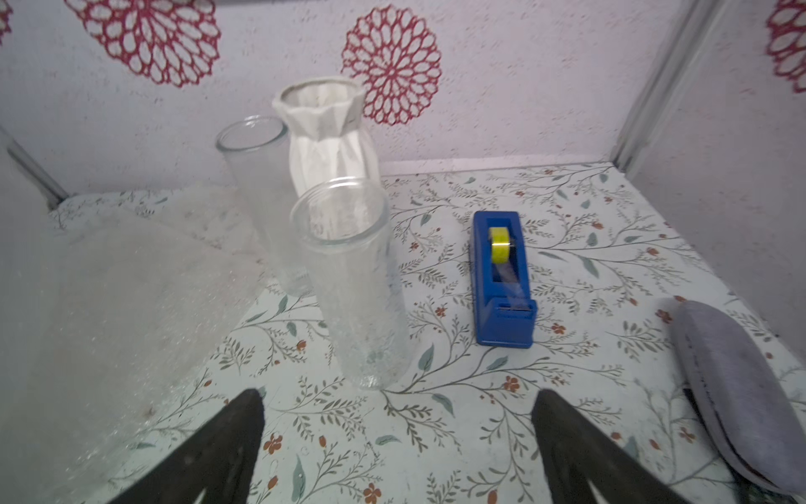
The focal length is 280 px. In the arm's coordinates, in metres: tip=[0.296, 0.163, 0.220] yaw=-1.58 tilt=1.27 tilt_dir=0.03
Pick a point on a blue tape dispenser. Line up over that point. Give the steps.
Blue tape dispenser: pixel (505, 308)
Going straight down, the gripper lands at: (428, 499)
Error right in the image: about 0.087 m
Error up in the image: about 0.132 m
Image right, in the arm's axes = (cos(yaw), sin(yaw)) = (cos(-1.58), sin(-1.58)) = (-0.009, -1.000)
Image up, in the arm's axes = (-sin(yaw), cos(yaw)) = (1.000, -0.009)
Move = error right * image right + error up * image up = 0.087 * (-0.009, -1.000) + 0.132 * (1.000, -0.009) = (0.131, -0.088) m
Target = tip + move = (0.296, 0.163) + (0.131, -0.088) = (0.427, 0.075) m
Length of the move = sqrt(0.131^2 + (-0.088)^2) = 0.158 m
Lined up already (within 0.02 m)? 0.158 >= 0.02, so no
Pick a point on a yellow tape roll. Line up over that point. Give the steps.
Yellow tape roll: pixel (499, 233)
Going straight down, the gripper lands at: (428, 499)
Error right in the image: about 0.099 m
Error up in the image: about 0.214 m
Image right, in the arm's axes = (cos(yaw), sin(yaw)) = (cos(-1.58), sin(-1.58)) = (-0.009, -1.000)
Image up, in the arm's axes = (-sin(yaw), cos(yaw)) = (1.000, -0.009)
Move = error right * image right + error up * image up = 0.099 * (-0.009, -1.000) + 0.214 * (1.000, -0.009) = (0.213, -0.101) m
Target = tip + move = (0.296, 0.163) + (0.213, -0.101) = (0.509, 0.062) m
Length of the move = sqrt(0.213^2 + (-0.101)^2) = 0.236 m
Lined up already (within 0.02 m)? 0.236 >= 0.02, so no
